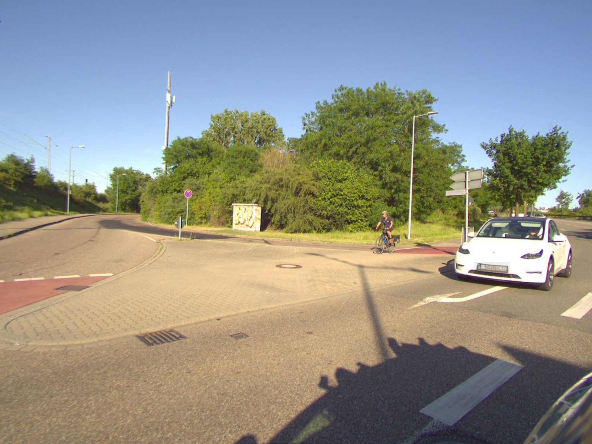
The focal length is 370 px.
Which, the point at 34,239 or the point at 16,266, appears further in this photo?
the point at 34,239

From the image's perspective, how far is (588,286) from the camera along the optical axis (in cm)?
895

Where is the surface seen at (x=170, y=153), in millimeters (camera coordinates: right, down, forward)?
(-15659, -8244, 44922)

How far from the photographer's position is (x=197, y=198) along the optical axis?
33709 millimetres

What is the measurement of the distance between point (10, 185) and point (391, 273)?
48.7 meters

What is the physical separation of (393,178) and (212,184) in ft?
54.9

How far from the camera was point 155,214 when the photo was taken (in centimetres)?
3383

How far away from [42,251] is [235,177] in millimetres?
25377

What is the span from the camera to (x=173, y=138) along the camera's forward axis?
43.1 meters

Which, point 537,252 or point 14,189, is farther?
point 14,189

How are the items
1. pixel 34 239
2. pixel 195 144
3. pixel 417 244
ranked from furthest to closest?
pixel 195 144, pixel 417 244, pixel 34 239

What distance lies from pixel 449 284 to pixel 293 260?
4819 mm

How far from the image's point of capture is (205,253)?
1303 centimetres

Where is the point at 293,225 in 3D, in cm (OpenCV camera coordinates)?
(-21, 23, 2764)

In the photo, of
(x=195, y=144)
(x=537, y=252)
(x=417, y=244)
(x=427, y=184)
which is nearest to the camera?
(x=537, y=252)

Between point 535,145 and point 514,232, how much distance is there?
19988mm

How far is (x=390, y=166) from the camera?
31.8 metres

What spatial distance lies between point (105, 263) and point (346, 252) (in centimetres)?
916

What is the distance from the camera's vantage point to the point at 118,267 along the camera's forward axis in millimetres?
9318

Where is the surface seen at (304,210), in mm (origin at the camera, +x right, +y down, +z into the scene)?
(636, -837, 27892)

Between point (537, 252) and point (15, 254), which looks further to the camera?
point (15, 254)

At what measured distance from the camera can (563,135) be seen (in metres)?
26.0

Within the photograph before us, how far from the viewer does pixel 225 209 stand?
32111mm
